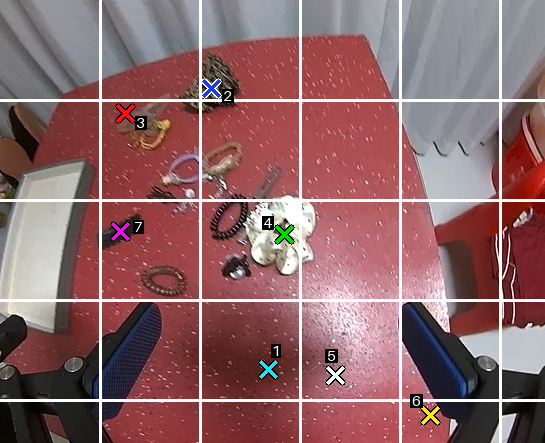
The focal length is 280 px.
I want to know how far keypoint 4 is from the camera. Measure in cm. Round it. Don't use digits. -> Thirty-three centimetres
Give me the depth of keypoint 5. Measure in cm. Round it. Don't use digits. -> Twenty-eight centimetres
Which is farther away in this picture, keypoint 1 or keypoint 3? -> Keypoint 3
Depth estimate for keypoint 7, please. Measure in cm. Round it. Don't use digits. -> Thirty-six centimetres
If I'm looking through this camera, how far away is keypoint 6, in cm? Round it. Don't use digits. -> Twenty-four centimetres
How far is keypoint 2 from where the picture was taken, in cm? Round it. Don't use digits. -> Forty centimetres
